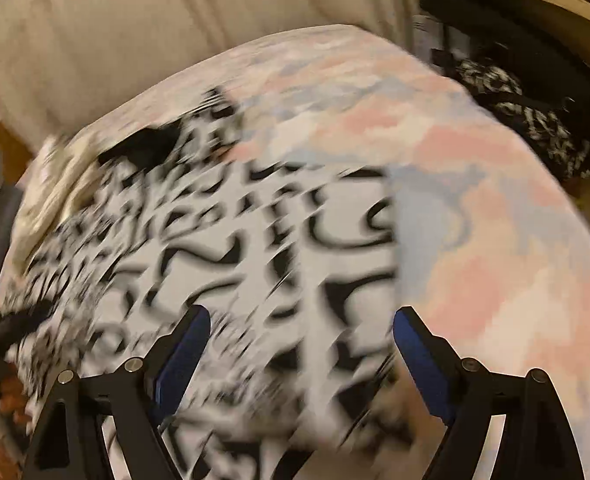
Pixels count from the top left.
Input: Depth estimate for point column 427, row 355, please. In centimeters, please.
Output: About 7.9 cm.
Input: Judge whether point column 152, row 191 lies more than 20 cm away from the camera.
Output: Yes.
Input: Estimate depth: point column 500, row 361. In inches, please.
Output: About 6.0 in.
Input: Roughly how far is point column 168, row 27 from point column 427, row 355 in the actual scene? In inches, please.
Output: About 61.4 in.
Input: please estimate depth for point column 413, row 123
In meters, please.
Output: About 0.334 m.
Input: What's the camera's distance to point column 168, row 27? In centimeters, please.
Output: About 93.1 cm.
